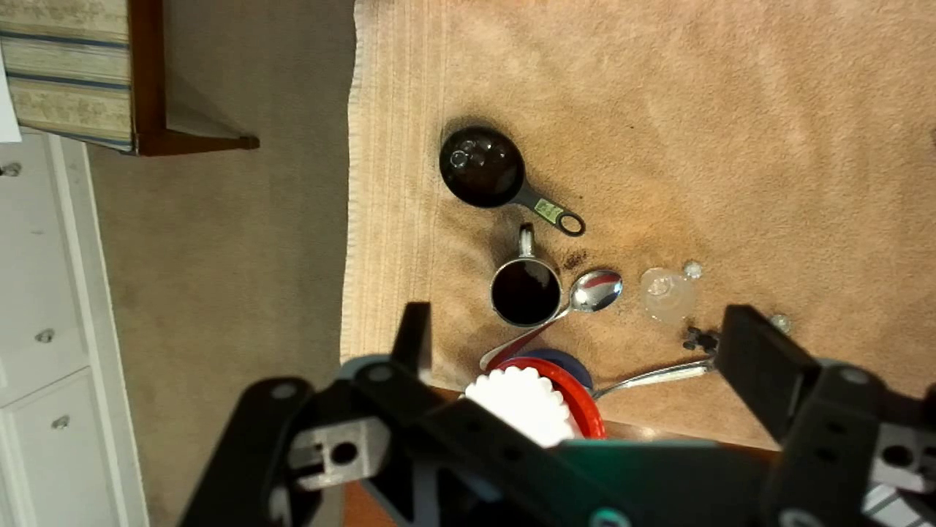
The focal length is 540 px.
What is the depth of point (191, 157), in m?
1.501
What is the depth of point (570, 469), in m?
0.078
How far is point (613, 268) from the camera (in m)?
0.597
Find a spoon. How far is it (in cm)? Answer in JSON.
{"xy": [596, 290], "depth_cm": 58.8}
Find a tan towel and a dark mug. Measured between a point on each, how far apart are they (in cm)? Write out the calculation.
Tan towel: pixel (719, 121), depth ≈ 54.7 cm
Dark mug: pixel (524, 284), depth ≈ 55.1 cm
Difference across the image ≈ 25.9 cm
Depth difference = 55.1 − 54.7 = 0.4 cm
Distance = √(difference across the image² + depth difference²) = √(25.9² + 0.4²) = 25.9 cm
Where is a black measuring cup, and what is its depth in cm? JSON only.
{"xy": [482, 167], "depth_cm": 58.5}
